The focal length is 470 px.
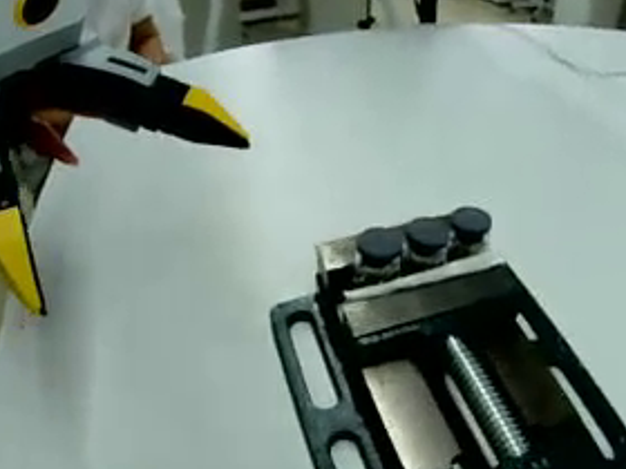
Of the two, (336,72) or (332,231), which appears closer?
(332,231)

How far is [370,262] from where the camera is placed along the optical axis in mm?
198

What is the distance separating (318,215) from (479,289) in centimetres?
14.5

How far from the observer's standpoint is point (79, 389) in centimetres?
22.4

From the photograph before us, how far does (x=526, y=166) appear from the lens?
0.352 metres

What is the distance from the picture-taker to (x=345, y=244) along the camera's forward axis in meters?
0.227

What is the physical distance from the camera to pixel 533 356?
18.6 cm

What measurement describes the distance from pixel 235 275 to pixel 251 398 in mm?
86

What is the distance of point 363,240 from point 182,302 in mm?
123

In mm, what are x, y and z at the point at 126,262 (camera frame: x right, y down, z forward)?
(-125, 16, 300)

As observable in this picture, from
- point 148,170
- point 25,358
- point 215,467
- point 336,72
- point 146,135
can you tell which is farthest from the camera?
point 336,72

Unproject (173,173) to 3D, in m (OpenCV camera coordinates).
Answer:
(-0.117, -0.052, 0.383)

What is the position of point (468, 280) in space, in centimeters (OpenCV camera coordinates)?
(6.8, 2.0, 19.8)

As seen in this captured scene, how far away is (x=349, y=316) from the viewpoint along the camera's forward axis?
19.0 centimetres

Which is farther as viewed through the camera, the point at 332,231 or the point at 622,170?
the point at 622,170

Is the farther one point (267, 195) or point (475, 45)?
point (475, 45)

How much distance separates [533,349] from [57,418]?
23.9cm

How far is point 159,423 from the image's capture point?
206mm

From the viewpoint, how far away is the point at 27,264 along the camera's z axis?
16.9 centimetres

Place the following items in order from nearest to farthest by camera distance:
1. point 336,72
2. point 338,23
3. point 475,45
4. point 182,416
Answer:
point 182,416
point 336,72
point 475,45
point 338,23

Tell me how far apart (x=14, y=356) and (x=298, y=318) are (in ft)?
0.594

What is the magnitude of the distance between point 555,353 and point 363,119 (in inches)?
11.21

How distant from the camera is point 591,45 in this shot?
63.5cm
